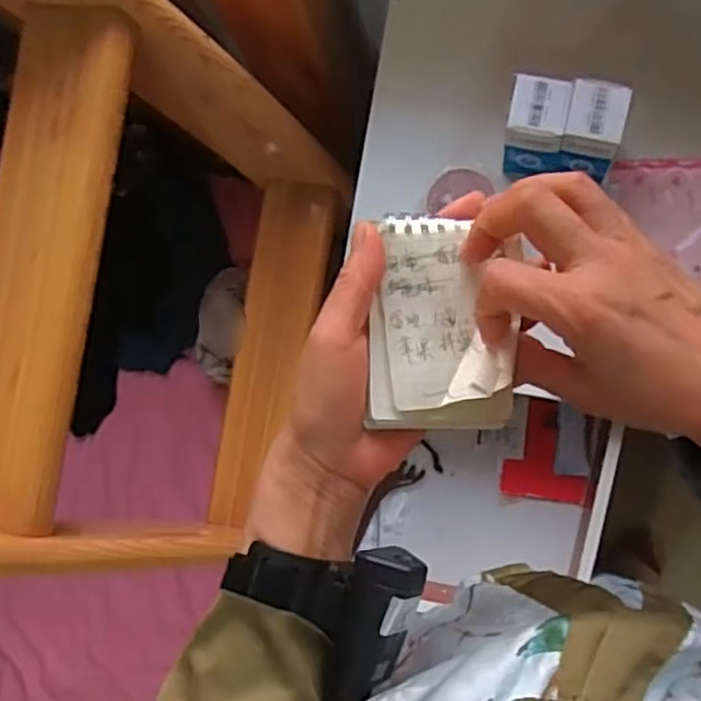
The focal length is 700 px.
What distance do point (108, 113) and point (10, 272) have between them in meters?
0.125

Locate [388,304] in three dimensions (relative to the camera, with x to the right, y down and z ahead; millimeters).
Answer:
(20, -21, 359)

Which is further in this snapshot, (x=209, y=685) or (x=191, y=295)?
(x=191, y=295)

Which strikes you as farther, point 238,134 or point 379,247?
point 238,134

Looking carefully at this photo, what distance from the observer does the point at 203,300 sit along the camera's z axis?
91.0cm

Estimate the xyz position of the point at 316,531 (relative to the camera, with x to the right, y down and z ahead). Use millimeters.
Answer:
(-17, 92, 350)

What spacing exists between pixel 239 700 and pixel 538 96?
0.497 meters

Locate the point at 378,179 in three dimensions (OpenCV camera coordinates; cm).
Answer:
(2.9, -15.1, 67.9)

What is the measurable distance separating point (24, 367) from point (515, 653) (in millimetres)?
372

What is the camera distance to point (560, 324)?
0.302 meters

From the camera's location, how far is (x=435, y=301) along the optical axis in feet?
1.177

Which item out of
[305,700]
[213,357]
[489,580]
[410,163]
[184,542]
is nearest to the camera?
[305,700]

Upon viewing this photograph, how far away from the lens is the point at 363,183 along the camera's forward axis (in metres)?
0.681

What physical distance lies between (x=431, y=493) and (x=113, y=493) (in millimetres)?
471

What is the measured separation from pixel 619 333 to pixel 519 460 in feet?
1.430

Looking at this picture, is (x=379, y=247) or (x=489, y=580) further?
(x=489, y=580)

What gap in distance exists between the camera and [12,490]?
0.481m

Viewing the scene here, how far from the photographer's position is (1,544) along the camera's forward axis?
450 millimetres

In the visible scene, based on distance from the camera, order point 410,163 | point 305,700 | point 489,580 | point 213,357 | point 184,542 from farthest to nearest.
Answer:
point 213,357 > point 410,163 > point 184,542 > point 489,580 > point 305,700

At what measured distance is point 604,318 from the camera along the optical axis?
0.292 m

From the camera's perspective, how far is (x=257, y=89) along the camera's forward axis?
0.612 metres

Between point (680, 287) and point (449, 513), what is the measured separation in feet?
1.523

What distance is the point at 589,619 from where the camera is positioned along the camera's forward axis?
0.993ft
